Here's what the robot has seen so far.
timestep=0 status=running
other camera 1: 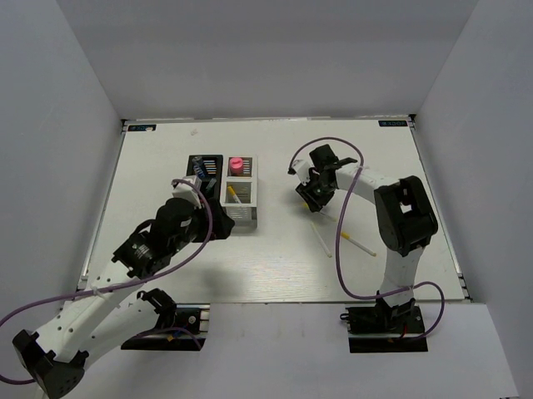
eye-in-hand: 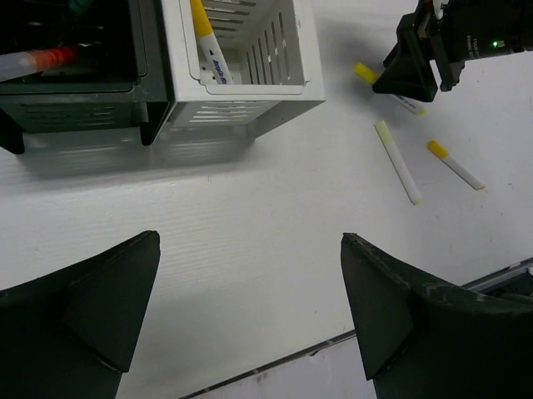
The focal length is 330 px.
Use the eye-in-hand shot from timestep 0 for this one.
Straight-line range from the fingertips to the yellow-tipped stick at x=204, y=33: 165mm.
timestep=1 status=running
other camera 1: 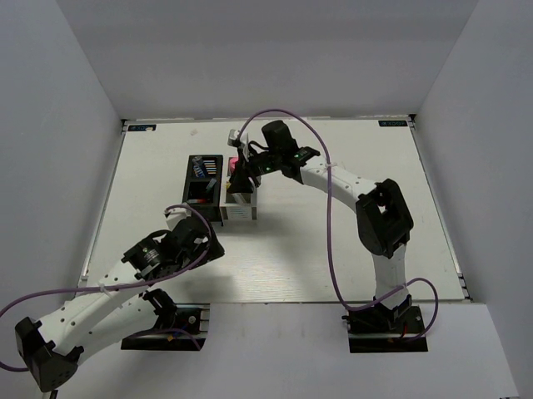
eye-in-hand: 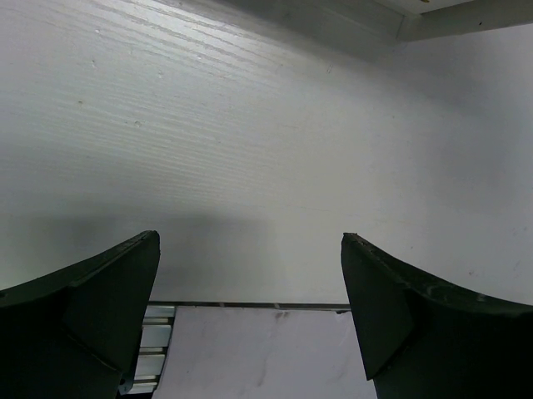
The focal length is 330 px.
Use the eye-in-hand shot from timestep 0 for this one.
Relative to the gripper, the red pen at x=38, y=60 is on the left.
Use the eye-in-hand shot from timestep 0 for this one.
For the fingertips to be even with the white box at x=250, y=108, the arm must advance 144mm.
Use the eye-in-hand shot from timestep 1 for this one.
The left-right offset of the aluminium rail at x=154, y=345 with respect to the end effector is 82mm left.
